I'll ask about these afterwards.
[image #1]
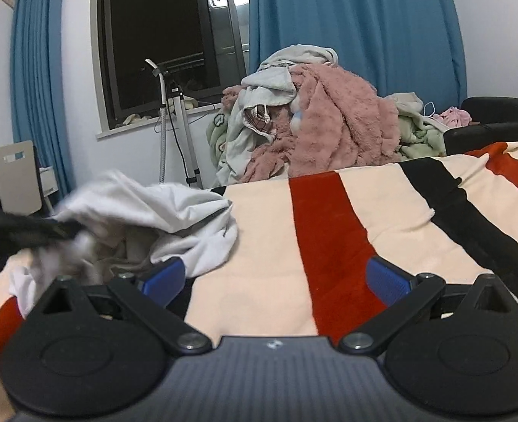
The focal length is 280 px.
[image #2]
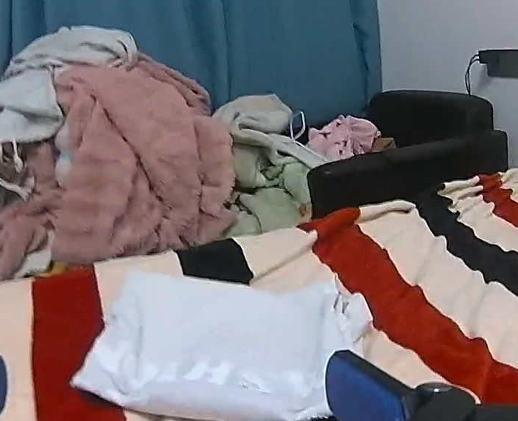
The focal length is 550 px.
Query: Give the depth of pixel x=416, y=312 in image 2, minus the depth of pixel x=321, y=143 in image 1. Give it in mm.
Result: -324 mm.
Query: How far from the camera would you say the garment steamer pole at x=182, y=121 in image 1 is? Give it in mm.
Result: 1244 mm.
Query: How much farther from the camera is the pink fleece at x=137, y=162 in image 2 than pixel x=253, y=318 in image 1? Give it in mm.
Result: 1048 mm.
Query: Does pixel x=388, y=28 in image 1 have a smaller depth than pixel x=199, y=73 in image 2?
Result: Yes.
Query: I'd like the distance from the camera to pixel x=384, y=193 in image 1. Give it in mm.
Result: 417 mm.
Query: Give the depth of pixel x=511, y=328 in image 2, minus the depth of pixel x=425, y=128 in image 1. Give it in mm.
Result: -494 mm.
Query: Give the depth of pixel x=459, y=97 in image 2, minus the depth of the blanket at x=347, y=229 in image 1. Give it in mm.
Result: 1343 mm.
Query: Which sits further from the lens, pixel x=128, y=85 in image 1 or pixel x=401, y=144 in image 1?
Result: Pixel x=128, y=85 in image 1.
